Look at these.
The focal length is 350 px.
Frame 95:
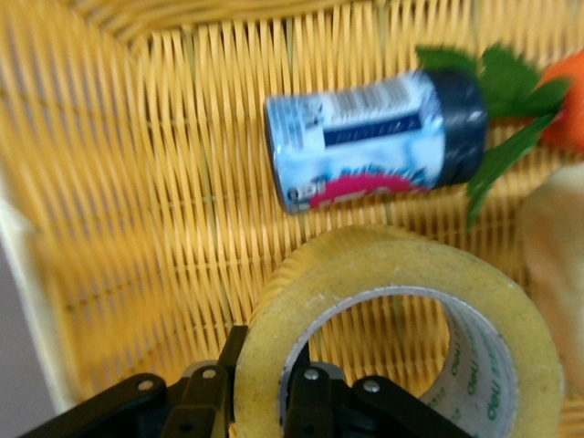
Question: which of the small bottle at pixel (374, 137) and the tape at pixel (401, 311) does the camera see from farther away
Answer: tape

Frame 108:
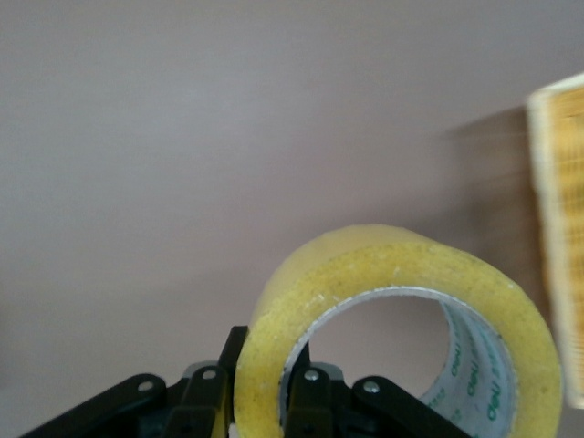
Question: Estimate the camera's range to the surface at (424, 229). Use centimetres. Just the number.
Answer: 33.9

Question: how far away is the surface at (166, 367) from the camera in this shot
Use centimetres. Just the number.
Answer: 39.1

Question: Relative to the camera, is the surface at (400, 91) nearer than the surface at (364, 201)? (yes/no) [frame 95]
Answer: yes

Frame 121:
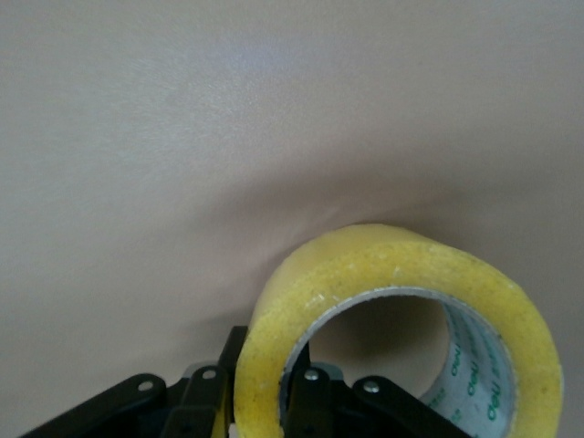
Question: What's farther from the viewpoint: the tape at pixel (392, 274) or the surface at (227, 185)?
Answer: surface at (227, 185)

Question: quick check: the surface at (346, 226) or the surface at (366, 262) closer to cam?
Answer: surface at (366, 262)

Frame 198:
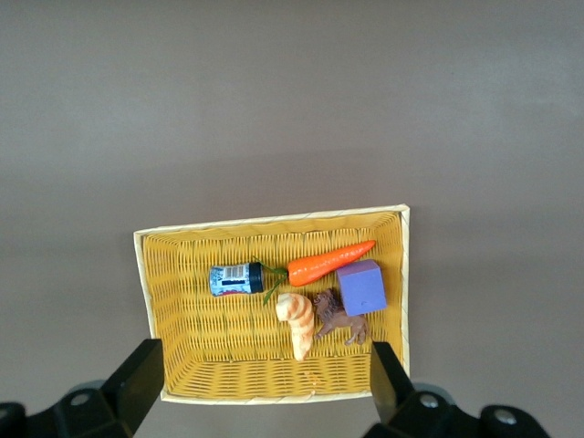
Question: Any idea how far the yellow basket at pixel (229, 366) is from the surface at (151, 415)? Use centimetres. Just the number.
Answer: 17.8

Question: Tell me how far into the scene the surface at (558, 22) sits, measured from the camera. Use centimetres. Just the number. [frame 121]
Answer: 15.1

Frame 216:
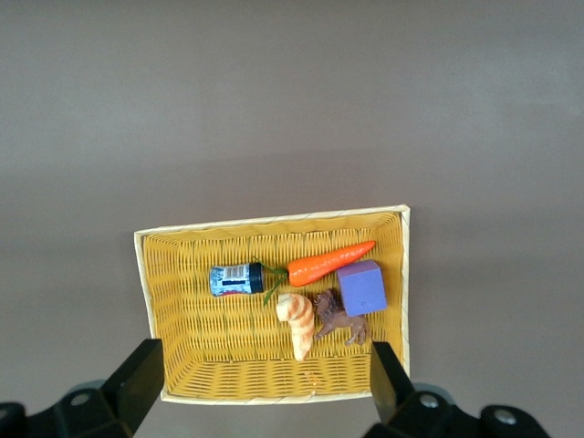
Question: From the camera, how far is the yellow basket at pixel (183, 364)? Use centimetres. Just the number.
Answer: 58.1

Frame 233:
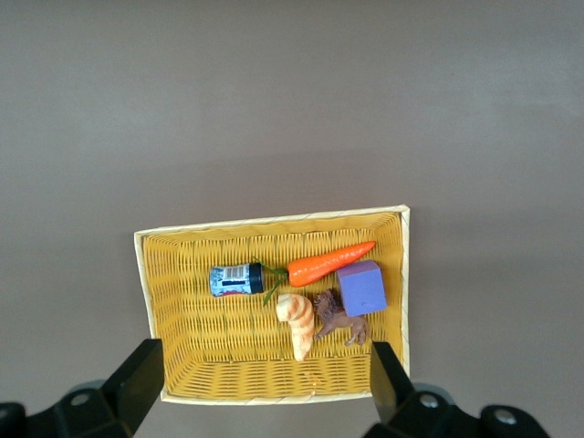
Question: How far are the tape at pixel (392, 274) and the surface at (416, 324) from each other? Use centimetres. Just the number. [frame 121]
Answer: 8.7

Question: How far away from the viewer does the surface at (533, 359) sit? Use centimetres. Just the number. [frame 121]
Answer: 11.1

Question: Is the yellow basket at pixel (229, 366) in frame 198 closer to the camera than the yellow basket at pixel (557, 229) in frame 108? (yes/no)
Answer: no

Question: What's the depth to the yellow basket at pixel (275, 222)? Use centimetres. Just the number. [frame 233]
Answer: 48.8

